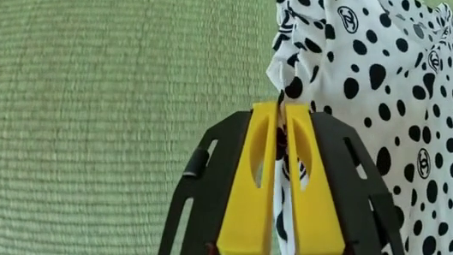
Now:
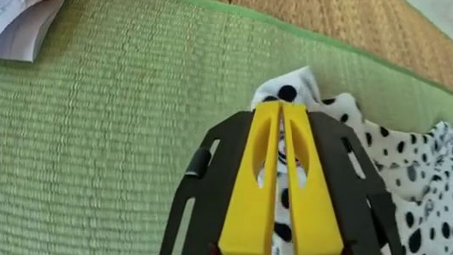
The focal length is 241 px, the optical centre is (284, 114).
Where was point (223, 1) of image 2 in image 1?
out of view
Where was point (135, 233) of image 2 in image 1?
[184, 6]
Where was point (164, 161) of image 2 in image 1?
out of view
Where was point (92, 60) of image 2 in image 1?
out of view
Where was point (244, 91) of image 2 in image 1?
out of view
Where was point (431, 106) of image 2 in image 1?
out of view
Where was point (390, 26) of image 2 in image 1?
out of view
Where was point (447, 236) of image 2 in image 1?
out of view
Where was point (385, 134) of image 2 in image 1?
out of view
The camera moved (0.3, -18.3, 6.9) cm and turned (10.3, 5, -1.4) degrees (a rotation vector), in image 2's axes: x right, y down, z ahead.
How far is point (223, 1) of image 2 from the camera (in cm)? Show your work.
In image 1: out of view, so can't triangulate
Depth ≈ 31.2 cm
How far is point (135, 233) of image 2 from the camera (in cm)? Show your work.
In image 1: (184, 6)
Lens distortion: too large to triangulate
Depth ≈ 17.3 cm
